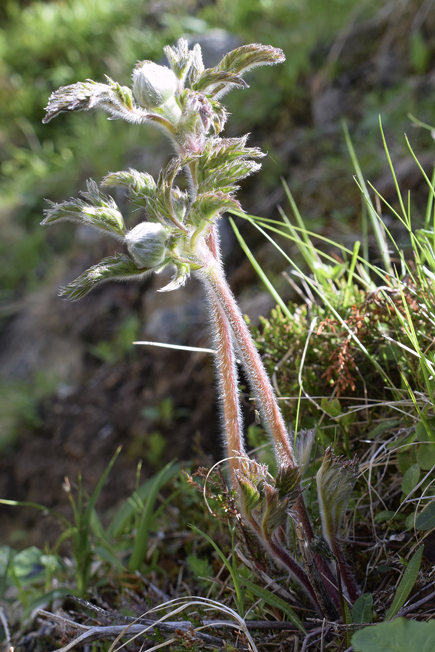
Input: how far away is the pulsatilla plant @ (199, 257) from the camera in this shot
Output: 20.3 cm
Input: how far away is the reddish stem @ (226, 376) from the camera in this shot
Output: 21.9 cm
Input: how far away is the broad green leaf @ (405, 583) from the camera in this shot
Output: 19.9 cm
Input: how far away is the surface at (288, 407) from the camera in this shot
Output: 28.2 cm
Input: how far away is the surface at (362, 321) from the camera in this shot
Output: 26.9 cm
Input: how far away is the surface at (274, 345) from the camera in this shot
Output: 29.5 cm
